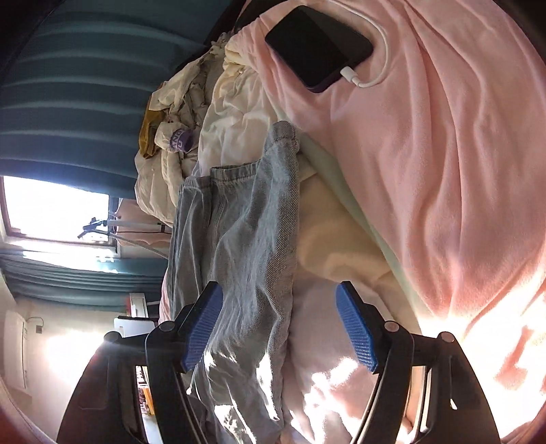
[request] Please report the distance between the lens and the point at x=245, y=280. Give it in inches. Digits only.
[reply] 10
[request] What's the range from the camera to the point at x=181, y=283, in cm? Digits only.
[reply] 37
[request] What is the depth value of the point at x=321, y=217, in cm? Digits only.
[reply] 17
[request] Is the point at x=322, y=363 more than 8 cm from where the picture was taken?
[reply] yes
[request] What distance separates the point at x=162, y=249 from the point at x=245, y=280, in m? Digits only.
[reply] 1.50
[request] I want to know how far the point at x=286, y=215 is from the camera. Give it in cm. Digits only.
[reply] 16
